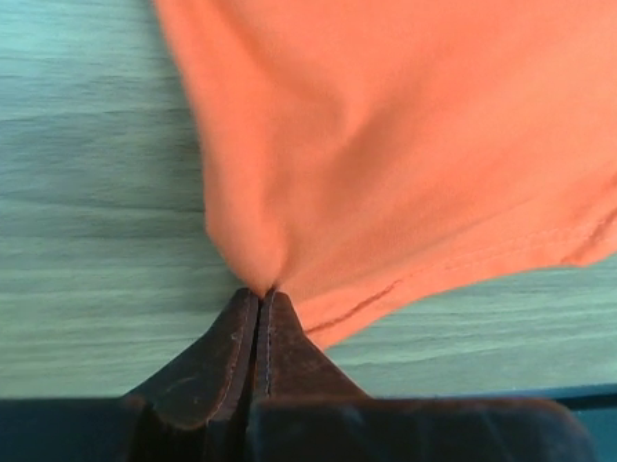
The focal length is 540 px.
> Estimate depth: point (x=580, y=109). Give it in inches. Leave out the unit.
6.5
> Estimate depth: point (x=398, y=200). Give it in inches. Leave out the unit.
6.4
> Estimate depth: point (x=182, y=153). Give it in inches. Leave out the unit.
5.8
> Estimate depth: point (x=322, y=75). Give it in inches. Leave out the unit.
5.5
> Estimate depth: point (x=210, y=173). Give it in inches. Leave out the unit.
5.7
